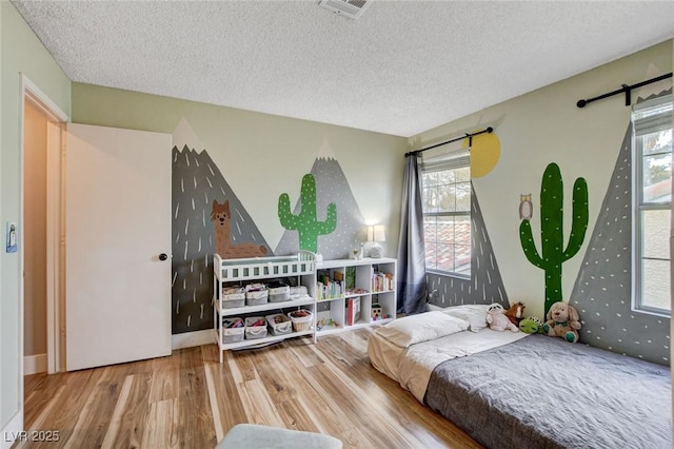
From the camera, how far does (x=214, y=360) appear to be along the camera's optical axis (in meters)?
2.66

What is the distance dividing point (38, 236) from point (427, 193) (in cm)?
402

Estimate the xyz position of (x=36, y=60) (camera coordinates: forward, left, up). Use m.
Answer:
(1.94, 1.95, 1.06)

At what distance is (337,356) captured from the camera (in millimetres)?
2777

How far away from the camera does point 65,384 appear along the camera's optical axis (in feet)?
7.43

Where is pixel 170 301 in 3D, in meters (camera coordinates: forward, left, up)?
(2.73, 1.53, -0.71)

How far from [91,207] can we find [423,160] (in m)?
3.63

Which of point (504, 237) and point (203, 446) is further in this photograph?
point (504, 237)

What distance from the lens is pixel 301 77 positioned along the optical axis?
8.16 ft

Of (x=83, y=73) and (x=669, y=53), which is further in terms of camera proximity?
(x=83, y=73)

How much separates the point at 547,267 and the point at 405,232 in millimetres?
1671

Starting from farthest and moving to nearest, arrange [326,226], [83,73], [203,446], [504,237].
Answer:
[326,226]
[504,237]
[83,73]
[203,446]

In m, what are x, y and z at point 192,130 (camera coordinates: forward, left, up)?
(2.97, 1.44, 0.94)

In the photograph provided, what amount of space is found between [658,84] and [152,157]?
12.9ft

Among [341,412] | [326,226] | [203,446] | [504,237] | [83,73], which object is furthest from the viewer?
[326,226]

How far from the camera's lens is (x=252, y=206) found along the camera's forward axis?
3.23m

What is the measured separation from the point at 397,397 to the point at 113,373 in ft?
7.44

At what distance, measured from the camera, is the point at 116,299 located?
2551 millimetres

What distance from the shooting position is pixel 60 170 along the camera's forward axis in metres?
2.43

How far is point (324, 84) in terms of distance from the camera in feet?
8.59

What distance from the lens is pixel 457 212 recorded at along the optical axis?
361 centimetres

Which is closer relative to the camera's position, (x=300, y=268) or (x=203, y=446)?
(x=203, y=446)

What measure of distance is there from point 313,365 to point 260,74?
2.48 metres
